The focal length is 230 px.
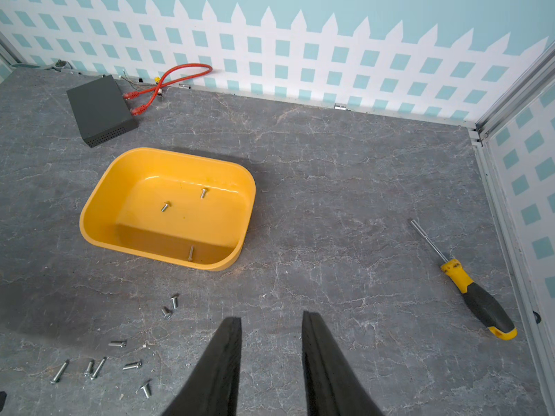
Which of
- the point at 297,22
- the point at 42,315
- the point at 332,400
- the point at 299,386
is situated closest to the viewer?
the point at 332,400

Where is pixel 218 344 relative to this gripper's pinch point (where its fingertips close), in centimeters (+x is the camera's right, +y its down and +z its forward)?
(-1.8, -0.5, -1.7)

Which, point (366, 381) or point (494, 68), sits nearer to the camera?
point (366, 381)

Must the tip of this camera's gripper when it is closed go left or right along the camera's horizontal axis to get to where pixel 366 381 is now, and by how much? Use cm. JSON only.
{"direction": "right", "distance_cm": 12.0}

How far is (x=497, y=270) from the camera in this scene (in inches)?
15.38

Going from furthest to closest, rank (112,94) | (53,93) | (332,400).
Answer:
1. (53,93)
2. (112,94)
3. (332,400)

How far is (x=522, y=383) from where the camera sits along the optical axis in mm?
325

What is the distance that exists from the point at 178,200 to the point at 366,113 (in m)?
0.447

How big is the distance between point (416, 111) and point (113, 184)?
0.671m

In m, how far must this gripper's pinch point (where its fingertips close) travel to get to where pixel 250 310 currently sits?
0.272

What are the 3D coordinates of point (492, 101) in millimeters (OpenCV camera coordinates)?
(480, -224, 527)

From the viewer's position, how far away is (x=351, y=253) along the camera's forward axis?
0.394 meters

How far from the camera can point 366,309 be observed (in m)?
0.356

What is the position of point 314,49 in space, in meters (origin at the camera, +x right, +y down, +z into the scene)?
(0.079, -0.315, 0.490)

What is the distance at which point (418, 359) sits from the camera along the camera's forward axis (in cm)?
33.1

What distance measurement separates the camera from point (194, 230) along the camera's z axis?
0.399 meters

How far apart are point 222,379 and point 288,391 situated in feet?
0.970

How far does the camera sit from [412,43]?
45.6 cm

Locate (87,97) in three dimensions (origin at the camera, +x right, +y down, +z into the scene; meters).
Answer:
(-0.424, -0.228, 0.500)

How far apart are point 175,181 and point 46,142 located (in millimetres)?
308

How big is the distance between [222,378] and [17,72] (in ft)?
2.980

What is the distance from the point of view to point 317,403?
6.7cm

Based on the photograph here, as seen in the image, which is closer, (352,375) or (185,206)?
(352,375)

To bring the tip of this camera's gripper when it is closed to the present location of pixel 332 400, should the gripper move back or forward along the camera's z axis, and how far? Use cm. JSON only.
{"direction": "back", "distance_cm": 3.1}

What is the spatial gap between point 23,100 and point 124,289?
0.537m

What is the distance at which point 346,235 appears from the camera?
40.7 cm
